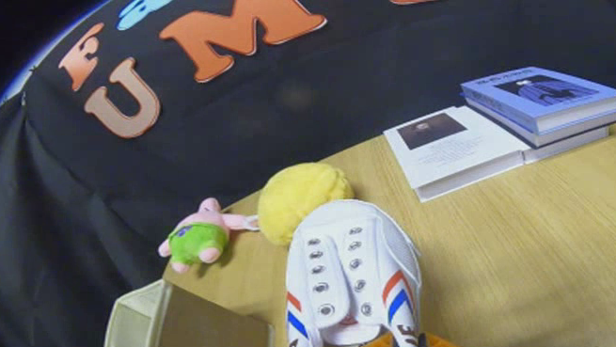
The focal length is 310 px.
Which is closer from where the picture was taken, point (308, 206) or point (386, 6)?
point (308, 206)

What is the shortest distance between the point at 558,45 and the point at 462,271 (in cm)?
76.9

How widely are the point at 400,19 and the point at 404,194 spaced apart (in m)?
0.494

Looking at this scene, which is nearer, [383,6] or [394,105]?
[383,6]

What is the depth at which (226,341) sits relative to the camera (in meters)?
0.292

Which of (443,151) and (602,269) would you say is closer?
(602,269)

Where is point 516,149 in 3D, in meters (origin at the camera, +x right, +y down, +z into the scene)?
(0.281, -0.052, 0.356)

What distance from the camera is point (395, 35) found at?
64.8 cm

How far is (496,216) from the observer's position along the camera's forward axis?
12.29 inches

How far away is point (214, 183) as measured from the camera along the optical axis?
3.098 feet

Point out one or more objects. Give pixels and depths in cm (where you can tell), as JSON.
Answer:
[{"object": "yellow fluffy ball", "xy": [301, 197], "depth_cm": 42.7}, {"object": "white shoe", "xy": [349, 275]}, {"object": "wooden table", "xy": [601, 257], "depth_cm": 18.4}]

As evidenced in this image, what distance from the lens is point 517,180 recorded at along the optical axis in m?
0.342

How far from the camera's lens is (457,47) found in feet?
2.092

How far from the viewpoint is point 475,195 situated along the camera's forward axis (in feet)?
1.188

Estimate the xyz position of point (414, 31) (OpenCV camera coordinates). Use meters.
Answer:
(0.211, -0.399, 0.634)

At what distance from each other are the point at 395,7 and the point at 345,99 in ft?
0.958

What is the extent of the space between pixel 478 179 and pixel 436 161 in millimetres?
72

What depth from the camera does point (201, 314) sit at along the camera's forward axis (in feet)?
0.954
